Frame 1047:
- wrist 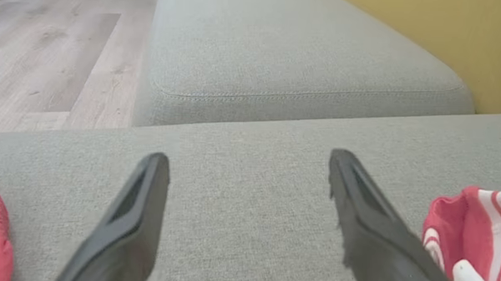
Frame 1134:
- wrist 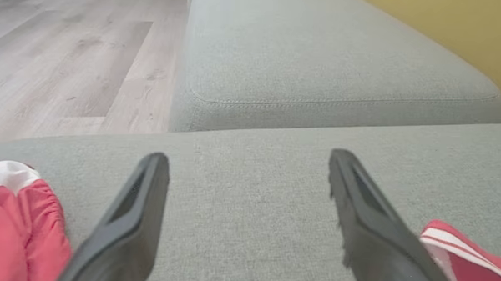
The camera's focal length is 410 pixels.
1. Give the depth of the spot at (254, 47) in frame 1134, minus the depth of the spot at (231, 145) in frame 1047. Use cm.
35
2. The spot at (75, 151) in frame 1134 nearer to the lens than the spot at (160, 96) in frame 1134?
yes
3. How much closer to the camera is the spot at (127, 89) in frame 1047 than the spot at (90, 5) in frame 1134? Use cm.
131
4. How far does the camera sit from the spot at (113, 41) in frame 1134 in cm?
201
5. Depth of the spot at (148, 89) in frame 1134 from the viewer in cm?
149
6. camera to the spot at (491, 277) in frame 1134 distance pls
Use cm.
21
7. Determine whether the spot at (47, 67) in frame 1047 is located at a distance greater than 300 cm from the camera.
no
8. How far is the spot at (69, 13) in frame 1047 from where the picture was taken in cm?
225
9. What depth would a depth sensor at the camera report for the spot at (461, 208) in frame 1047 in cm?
22
